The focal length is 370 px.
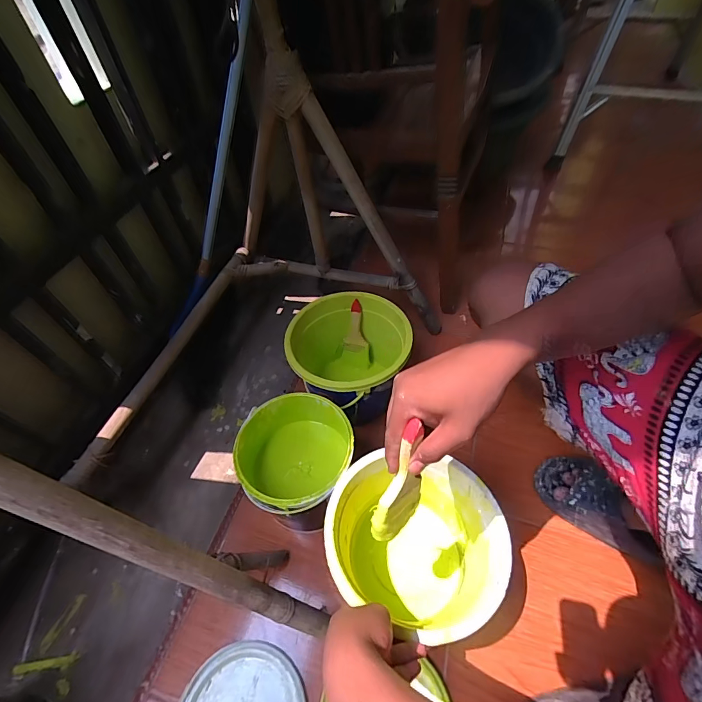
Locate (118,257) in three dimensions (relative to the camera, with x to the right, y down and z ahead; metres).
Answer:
(-0.476, -0.192, 0.764)

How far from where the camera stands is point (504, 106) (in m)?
1.11

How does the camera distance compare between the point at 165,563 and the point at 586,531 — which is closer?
the point at 165,563

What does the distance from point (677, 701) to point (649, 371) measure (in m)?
0.29

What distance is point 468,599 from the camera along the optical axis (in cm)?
51.9

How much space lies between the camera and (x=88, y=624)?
0.65 metres

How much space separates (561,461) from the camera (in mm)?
702

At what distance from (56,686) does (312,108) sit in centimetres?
104.2

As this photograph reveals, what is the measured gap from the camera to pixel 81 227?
684mm

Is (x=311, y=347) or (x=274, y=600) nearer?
(x=274, y=600)

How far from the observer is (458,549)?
2.034 ft

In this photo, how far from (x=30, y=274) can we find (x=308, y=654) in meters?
0.76

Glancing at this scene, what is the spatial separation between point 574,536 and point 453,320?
0.53m

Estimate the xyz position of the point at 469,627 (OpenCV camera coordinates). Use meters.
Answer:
(0.132, 0.308, 0.414)

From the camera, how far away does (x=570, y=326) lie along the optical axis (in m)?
0.32

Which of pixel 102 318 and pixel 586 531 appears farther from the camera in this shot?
pixel 102 318

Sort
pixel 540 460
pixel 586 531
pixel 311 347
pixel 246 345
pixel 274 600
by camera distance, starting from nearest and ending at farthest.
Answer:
1. pixel 274 600
2. pixel 586 531
3. pixel 540 460
4. pixel 311 347
5. pixel 246 345

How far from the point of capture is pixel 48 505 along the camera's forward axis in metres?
0.30

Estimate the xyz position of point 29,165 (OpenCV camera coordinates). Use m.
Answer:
(-0.505, -0.291, 0.585)

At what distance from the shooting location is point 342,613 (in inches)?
14.15

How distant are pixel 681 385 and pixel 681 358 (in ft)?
0.10

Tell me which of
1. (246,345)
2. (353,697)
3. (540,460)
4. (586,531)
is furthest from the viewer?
(246,345)

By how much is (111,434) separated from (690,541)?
32.15 inches
